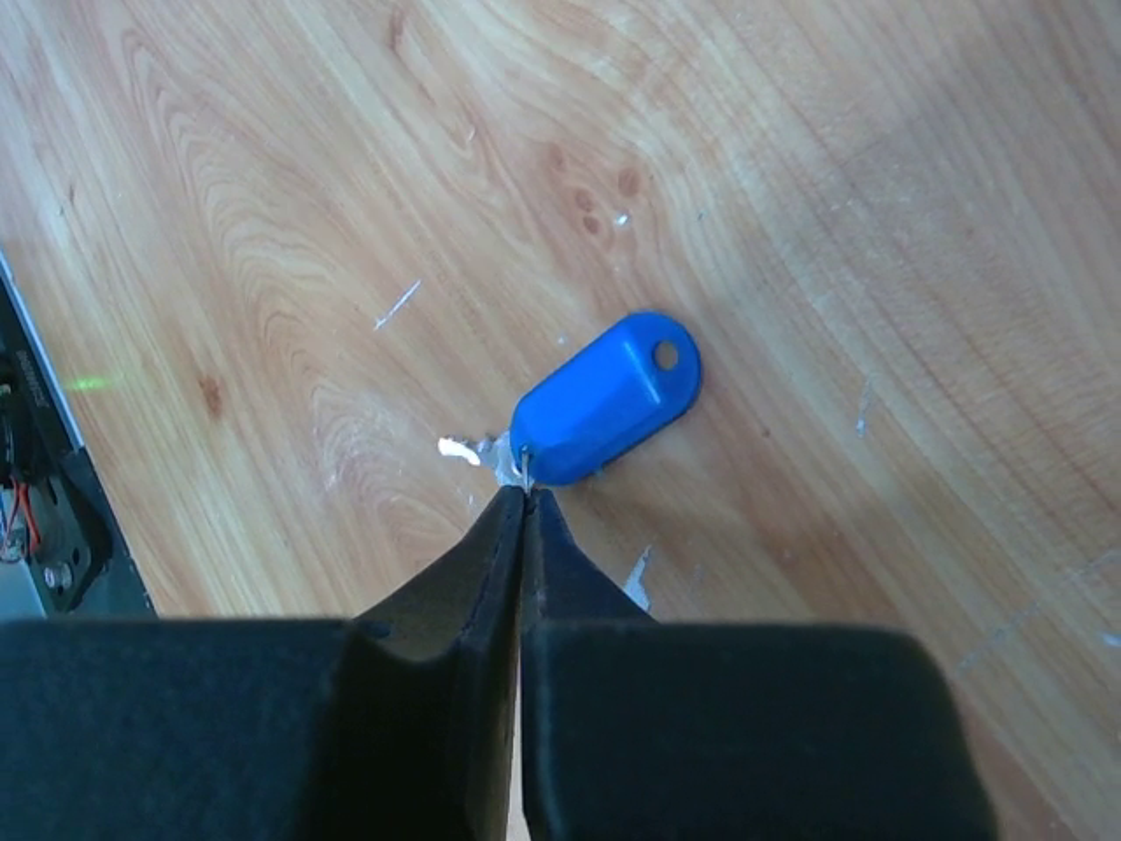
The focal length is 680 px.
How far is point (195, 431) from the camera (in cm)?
25.2
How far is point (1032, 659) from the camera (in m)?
0.10
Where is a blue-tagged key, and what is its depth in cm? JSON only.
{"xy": [633, 381], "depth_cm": 12.9}
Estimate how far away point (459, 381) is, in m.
0.17
